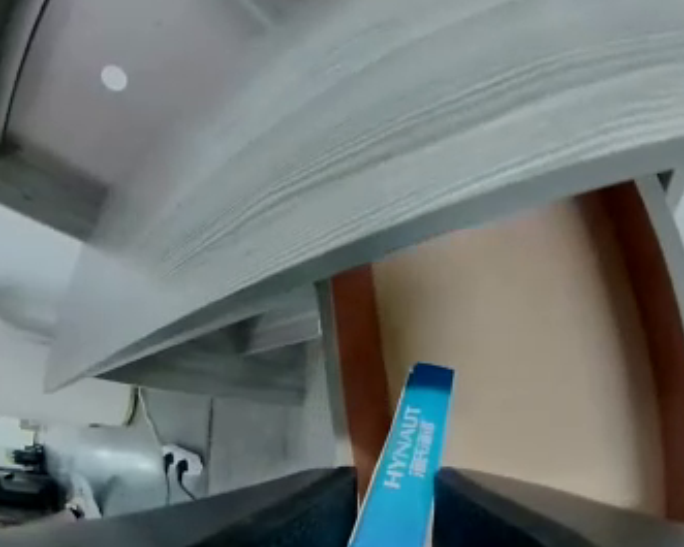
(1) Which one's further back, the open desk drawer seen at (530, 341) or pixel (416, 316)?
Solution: pixel (416, 316)
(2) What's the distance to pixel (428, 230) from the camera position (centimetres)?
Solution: 8.2 centimetres
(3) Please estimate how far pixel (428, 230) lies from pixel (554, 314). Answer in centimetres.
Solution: 13.5 centimetres
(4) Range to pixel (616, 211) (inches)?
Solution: 5.5 inches
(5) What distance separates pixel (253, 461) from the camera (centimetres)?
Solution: 75.5 centimetres
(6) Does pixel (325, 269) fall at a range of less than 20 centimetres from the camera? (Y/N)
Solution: Y
